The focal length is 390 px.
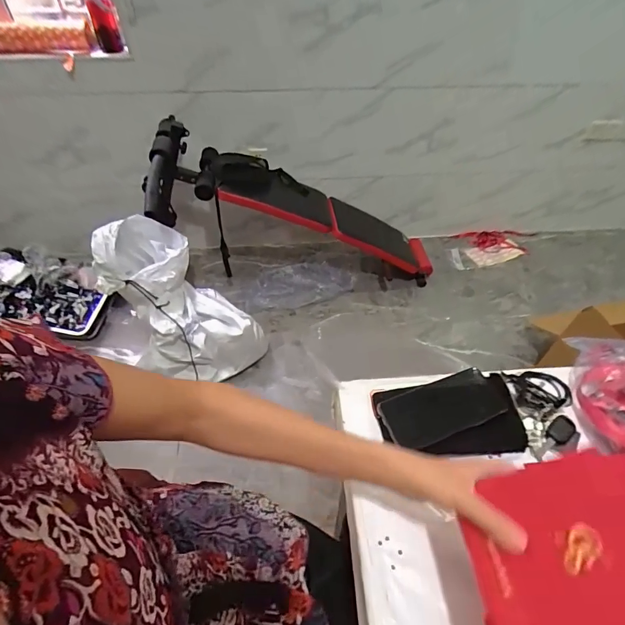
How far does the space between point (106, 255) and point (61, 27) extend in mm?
1150

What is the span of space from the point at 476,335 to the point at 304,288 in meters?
0.800

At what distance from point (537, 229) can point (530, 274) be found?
1.288ft

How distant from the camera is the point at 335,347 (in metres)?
1.744

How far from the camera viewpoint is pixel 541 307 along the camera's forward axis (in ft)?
6.008

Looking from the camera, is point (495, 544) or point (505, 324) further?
point (505, 324)

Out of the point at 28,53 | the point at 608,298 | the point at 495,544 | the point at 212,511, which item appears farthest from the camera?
the point at 608,298

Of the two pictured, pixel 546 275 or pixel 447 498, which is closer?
pixel 447 498

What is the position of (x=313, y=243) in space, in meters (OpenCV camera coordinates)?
(0.007, -0.363, 2.070)

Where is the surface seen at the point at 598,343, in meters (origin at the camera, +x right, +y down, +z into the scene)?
(0.456, 0.049, 0.627)

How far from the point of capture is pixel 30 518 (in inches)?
8.18

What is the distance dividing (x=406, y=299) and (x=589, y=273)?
90.2cm

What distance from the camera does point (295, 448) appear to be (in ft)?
1.325

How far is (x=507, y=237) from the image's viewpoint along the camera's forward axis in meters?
2.025

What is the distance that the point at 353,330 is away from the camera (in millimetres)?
1764

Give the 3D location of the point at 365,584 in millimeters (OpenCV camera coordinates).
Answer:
(60, 308, 445)

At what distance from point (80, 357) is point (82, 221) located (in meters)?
1.847

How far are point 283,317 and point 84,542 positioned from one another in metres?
1.515

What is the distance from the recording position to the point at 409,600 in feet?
1.389

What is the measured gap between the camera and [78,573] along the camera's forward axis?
0.715 ft

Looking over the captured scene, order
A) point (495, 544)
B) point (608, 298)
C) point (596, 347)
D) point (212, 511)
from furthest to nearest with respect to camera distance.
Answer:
1. point (608, 298)
2. point (596, 347)
3. point (212, 511)
4. point (495, 544)

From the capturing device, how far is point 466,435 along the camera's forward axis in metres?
0.524
